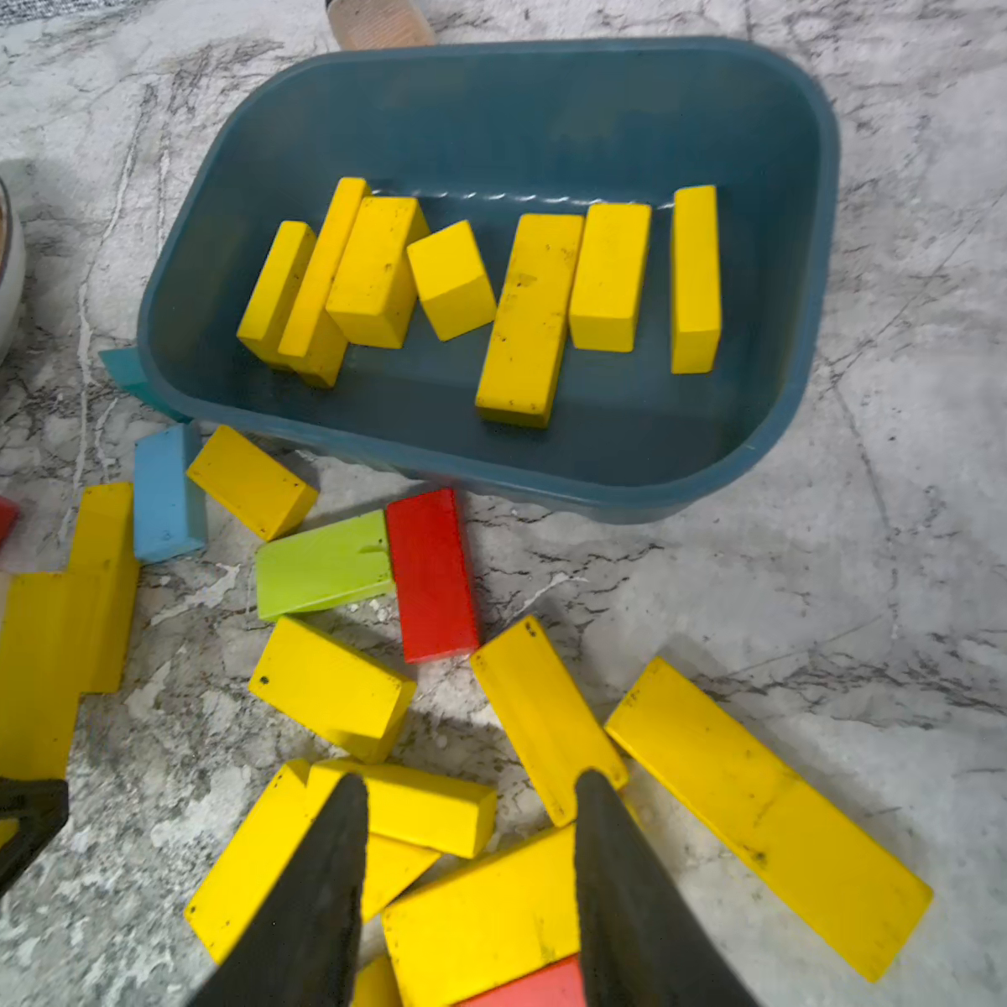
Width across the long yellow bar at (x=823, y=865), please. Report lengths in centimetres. roughly 2.9 centimetres
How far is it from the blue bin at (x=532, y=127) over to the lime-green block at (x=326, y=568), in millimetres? About 196 millimetres, straight-line.
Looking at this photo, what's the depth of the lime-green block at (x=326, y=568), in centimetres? It's roughly 23.3 centimetres from the lens.
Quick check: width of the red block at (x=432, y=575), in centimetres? I'd estimate 3.1 centimetres.
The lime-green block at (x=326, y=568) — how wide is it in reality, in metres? Close to 0.032 metres.
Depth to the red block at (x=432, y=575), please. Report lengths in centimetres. The red block at (x=432, y=575) sits about 22.1 centimetres away.
